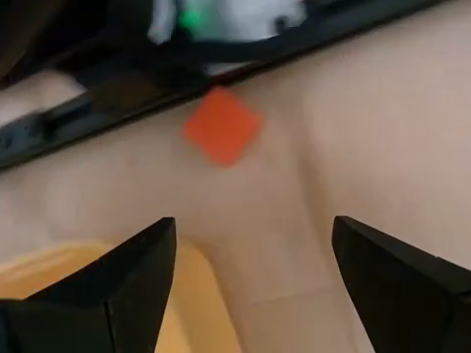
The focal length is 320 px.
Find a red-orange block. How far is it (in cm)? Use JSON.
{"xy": [221, 124], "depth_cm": 17.4}
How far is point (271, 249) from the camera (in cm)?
17.6
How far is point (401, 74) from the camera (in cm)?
15.6
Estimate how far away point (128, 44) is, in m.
0.117
